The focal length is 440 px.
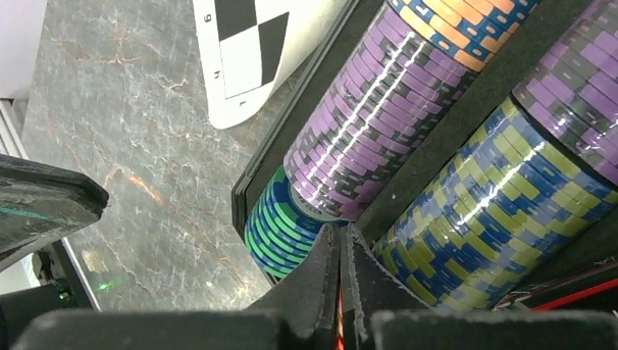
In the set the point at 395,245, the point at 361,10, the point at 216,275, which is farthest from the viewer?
the point at 216,275

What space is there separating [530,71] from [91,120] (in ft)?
1.365

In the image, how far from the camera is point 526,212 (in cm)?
10.4

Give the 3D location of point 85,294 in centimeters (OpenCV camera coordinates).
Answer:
(-22.7, 12.2, 46.7)

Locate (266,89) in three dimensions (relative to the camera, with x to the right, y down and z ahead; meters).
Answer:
(-0.023, -0.049, 0.256)

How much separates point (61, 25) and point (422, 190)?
46.2cm

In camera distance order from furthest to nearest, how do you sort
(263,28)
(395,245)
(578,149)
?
(263,28), (395,245), (578,149)

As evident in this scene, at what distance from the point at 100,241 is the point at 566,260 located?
42.2 centimetres

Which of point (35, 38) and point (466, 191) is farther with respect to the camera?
point (35, 38)

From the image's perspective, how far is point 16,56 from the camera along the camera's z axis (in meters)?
0.578

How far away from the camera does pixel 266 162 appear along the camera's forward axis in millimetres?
194

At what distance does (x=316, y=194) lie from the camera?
153 millimetres

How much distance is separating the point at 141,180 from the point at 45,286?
0.193m

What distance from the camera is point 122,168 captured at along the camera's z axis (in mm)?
396

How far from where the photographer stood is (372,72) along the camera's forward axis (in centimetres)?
13.1

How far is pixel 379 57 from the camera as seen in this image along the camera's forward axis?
129mm

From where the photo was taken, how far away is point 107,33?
399 millimetres

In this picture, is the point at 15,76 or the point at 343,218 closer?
the point at 343,218

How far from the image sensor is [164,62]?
339mm

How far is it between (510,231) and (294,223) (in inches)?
3.11

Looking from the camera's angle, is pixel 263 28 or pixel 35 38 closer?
pixel 263 28

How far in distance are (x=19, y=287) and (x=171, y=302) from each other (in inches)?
11.87

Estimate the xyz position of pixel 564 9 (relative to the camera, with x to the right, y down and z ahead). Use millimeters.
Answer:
(66, -43, 109)
